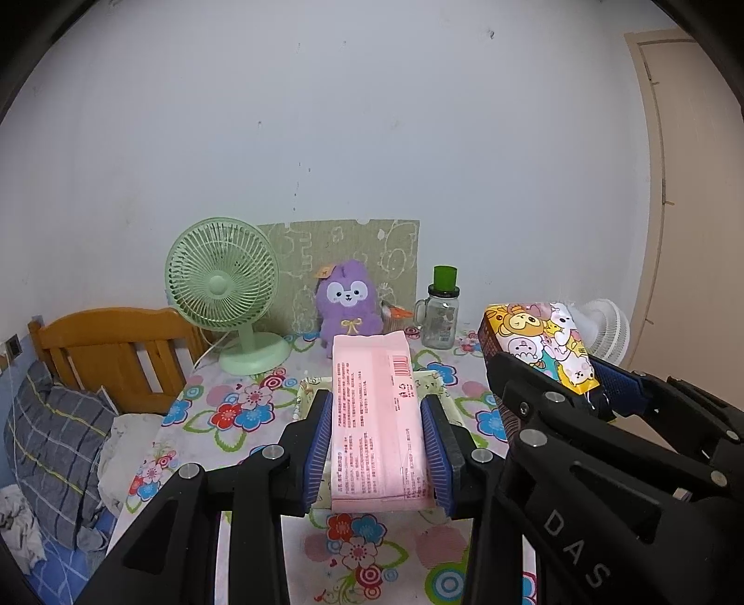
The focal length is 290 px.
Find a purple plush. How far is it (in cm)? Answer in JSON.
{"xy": [344, 297], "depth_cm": 63.0}
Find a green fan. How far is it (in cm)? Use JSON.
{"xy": [221, 265], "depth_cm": 42.8}
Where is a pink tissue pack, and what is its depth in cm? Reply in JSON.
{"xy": [378, 454], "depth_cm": 10.5}
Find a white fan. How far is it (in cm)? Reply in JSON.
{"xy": [603, 326], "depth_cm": 65.9}
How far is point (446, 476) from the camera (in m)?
0.073
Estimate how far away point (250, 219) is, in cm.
61.1
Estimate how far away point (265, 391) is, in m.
0.516
